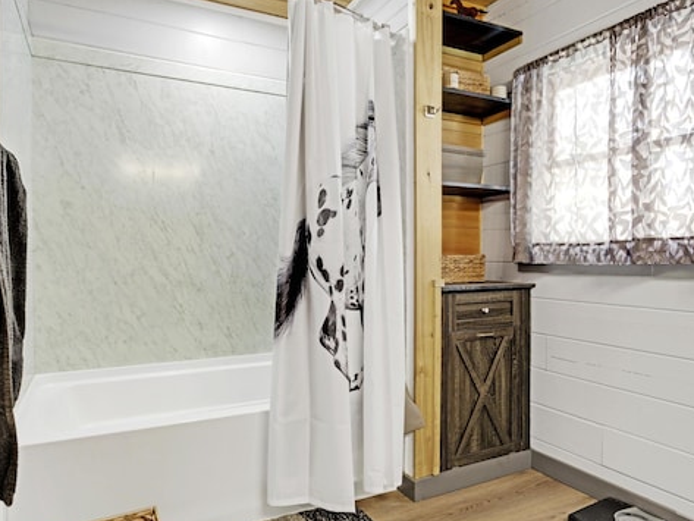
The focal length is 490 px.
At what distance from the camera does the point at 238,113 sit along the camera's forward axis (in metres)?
2.79

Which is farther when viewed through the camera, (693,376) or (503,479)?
(503,479)

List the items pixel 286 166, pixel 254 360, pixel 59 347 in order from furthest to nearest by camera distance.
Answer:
pixel 254 360 > pixel 59 347 > pixel 286 166

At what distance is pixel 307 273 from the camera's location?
76.3 inches

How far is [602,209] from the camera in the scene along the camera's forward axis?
7.50ft

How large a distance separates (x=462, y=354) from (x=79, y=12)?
256cm

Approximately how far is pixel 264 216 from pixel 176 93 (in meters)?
0.83

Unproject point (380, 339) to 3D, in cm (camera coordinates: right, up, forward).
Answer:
(14, -34, 208)

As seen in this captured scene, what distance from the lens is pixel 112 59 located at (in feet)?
8.14

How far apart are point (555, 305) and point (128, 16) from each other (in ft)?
8.77

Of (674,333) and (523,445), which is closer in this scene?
(674,333)

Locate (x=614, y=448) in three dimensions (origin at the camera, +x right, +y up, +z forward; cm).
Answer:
(121, -85, 227)

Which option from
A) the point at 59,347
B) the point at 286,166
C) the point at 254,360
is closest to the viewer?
the point at 286,166

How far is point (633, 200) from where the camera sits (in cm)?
213

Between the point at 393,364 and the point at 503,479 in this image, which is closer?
the point at 393,364

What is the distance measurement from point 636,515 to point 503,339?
0.89 metres

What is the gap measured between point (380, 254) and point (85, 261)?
1503 mm

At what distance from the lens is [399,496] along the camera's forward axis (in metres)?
2.33

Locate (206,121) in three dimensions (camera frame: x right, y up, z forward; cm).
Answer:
(-79, 78, 271)

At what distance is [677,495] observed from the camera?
204cm

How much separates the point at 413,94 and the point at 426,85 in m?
0.07

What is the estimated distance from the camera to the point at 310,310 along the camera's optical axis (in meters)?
1.95

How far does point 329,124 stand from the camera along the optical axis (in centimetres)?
195
